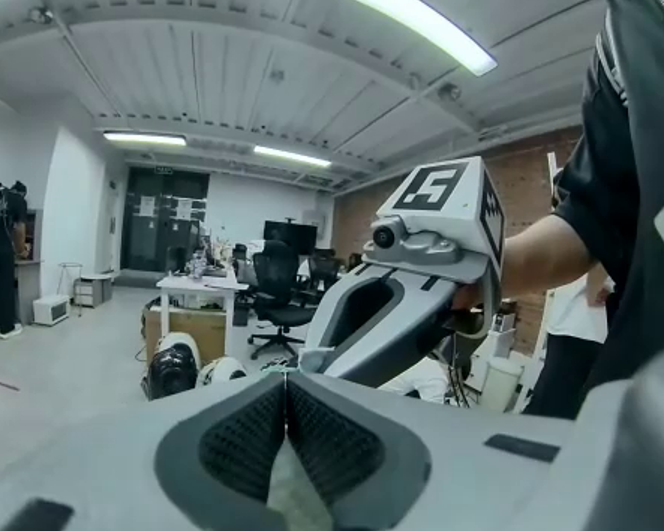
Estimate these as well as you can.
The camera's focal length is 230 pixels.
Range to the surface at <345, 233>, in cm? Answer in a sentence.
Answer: In camera coordinates, the surface at <345, 233> has a depth of 510 cm.
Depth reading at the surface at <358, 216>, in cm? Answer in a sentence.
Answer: In camera coordinates, the surface at <358, 216> has a depth of 479 cm.
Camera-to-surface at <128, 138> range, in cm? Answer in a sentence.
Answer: Looking through the camera, the surface at <128, 138> is about 208 cm away.
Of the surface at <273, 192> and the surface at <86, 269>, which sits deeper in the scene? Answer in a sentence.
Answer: Seen from the camera, of the surface at <273, 192> and the surface at <86, 269> the further one is the surface at <273, 192>.
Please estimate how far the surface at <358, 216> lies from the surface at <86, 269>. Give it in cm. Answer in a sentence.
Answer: Measured in 3D, the distance from the surface at <358, 216> to the surface at <86, 269> is 522 cm.
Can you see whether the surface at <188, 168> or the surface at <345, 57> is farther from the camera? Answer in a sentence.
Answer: Given the surface at <188, 168> and the surface at <345, 57>, the farther one from the lens is the surface at <188, 168>.
